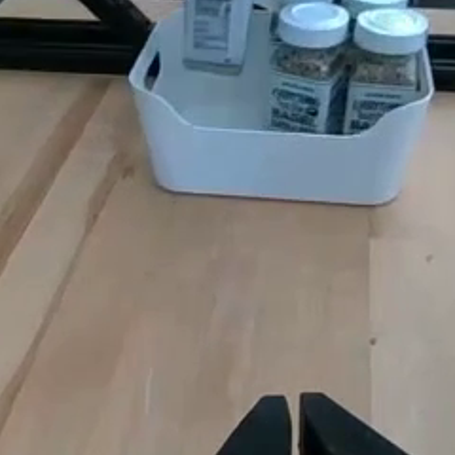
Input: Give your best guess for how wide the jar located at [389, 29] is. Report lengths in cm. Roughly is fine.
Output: About 4 centimeters
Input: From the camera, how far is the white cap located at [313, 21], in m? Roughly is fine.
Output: About 0.39 meters
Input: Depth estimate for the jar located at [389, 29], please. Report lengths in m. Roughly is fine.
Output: About 0.38 meters
